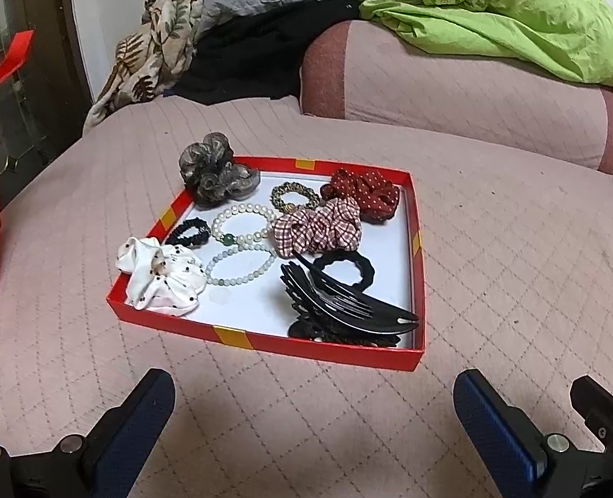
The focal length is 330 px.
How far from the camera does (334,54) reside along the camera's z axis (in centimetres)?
60.5

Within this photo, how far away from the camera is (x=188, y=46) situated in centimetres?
69.8

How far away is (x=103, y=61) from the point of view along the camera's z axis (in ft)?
3.046

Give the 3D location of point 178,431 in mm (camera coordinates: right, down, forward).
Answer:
(-91, 126, 194)

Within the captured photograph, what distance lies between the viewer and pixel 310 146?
52.5cm

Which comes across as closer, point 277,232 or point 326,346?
point 326,346

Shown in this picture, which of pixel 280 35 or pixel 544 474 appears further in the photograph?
pixel 280 35

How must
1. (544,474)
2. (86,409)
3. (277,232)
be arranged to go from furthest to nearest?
1. (277,232)
2. (86,409)
3. (544,474)

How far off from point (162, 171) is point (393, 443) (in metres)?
0.477

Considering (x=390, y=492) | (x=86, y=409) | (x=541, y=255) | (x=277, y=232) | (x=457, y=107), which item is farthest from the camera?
(x=457, y=107)

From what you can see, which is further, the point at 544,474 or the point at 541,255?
the point at 541,255

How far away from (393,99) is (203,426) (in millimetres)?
642

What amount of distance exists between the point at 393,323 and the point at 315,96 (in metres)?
0.573

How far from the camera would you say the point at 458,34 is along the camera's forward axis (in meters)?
0.498

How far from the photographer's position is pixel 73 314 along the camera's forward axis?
0.270m

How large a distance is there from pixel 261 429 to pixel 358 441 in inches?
2.60

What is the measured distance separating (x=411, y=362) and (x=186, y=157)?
1.080 ft

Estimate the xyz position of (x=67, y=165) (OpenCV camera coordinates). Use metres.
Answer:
(-0.514, -0.192, 0.563)

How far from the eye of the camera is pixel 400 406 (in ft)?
0.682

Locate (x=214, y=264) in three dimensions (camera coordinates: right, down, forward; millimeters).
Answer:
(-88, 14, 310)

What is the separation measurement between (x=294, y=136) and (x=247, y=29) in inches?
14.06

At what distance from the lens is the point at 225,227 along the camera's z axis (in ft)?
1.162

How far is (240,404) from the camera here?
212 millimetres
